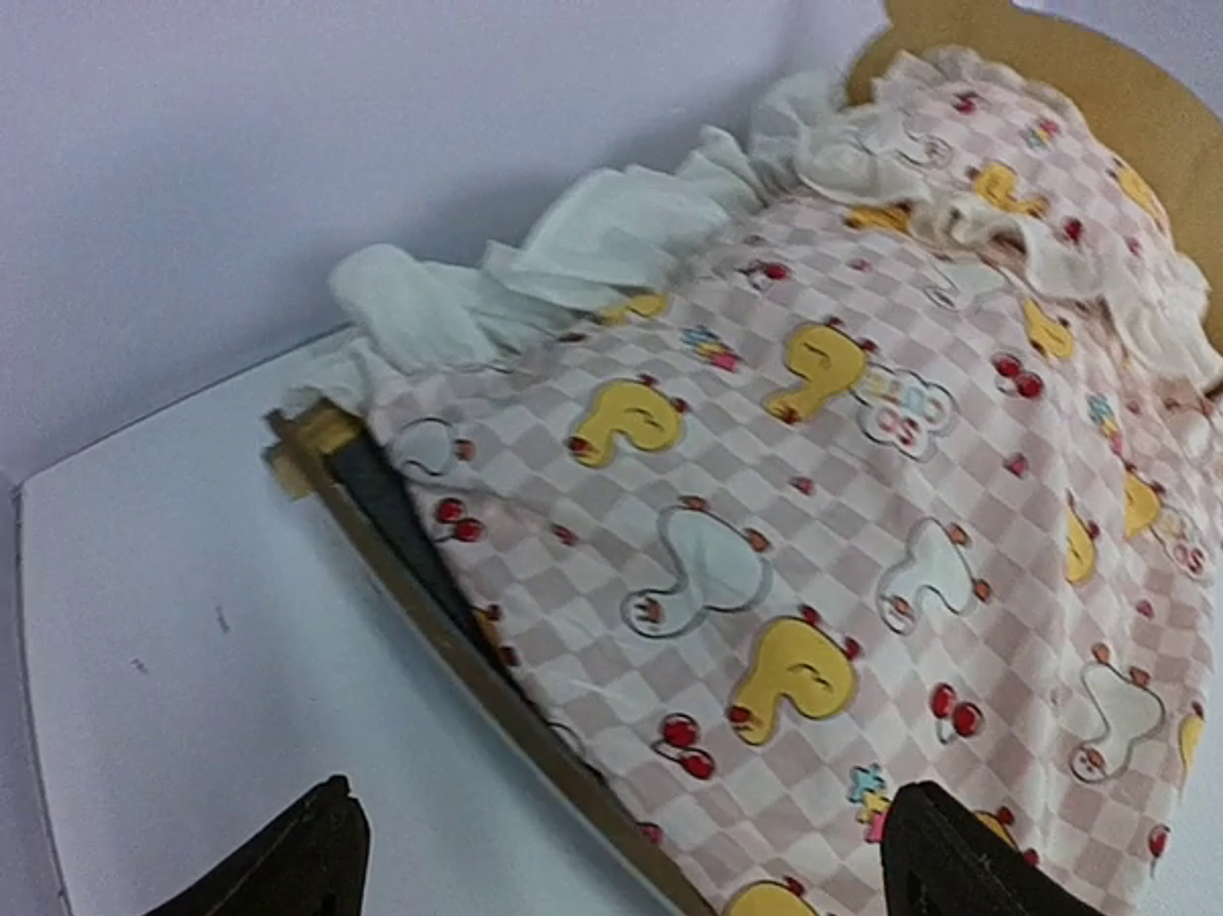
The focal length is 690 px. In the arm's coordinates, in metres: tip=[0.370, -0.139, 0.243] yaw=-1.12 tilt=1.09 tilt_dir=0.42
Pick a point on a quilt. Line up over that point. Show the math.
Quilt: at (854, 510)
Where the gripper would land: (600, 895)
Offset right in the picture ≈ 0.089 m
Offset up in the picture ≈ 0.126 m
Picture right, in the arm's axes = (cos(yaw), sin(yaw)) = (cos(-1.12), sin(-1.12)) = (0.436, -0.900)
Picture up, in the arm's axes = (-sin(yaw), cos(yaw)) = (0.900, 0.436)
Move = offset right · picture right + offset up · picture up = 0.089 · (0.436, -0.900) + 0.126 · (0.900, 0.436) = (0.152, -0.025) m
Goal = tip + move = (0.370, -0.139) + (0.152, -0.025) = (0.522, -0.164) m
Distance to move = √(0.152² + (-0.025)²) = 0.154 m
Already lined up (within 0.02 m)? 0.154 ≥ 0.02, so no
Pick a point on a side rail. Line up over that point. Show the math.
Side rail: at (439, 642)
Where the gripper would land: (600, 895)
Offset right in the picture ≈ -0.061 m
Offset up in the picture ≈ 0.081 m
Picture right, in the arm's axes = (cos(yaw), sin(yaw)) = (cos(-1.12), sin(-1.12)) = (0.436, -0.900)
Picture up, in the arm's axes = (-sin(yaw), cos(yaw)) = (0.900, 0.436)
Move = offset right · picture right + offset up · picture up = -0.061 · (0.436, -0.900) + 0.081 · (0.900, 0.436) = (0.046, 0.090) m
Goal = tip + move = (0.370, -0.139) + (0.046, 0.090) = (0.416, -0.049) m
Distance to move = √(0.046² + 0.090²) = 0.101 m
Already lined up (within 0.02 m)? 0.101 ≥ 0.02, so no
